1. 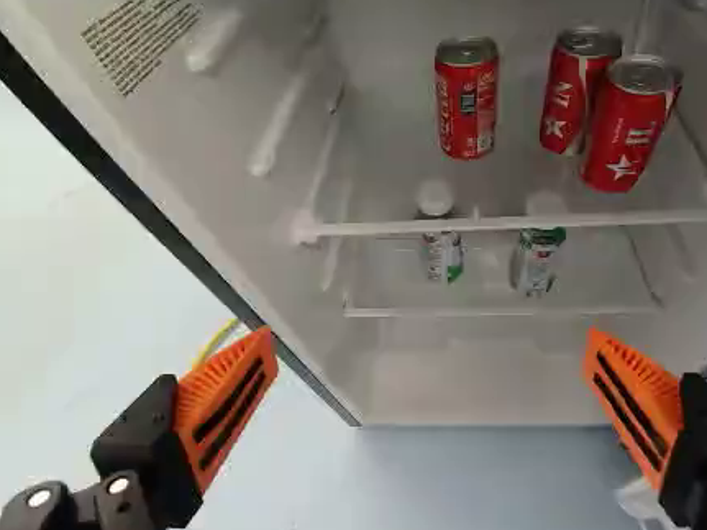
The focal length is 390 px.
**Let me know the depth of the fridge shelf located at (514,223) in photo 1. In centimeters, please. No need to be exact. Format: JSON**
{"estimate_cm": 33}

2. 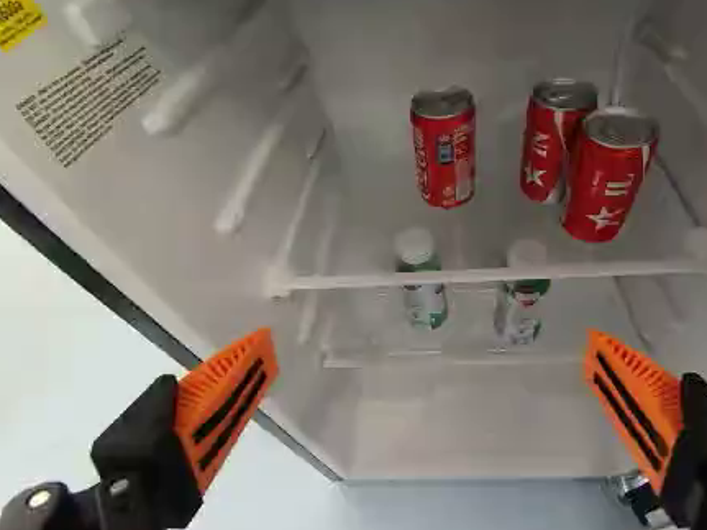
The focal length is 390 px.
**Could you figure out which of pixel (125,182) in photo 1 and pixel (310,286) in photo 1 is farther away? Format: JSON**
{"estimate": "pixel (310,286) in photo 1"}

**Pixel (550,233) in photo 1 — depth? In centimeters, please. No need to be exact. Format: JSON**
{"estimate_cm": 38}

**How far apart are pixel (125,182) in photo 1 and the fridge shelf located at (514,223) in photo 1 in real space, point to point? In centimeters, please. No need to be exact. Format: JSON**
{"estimate_cm": 28}

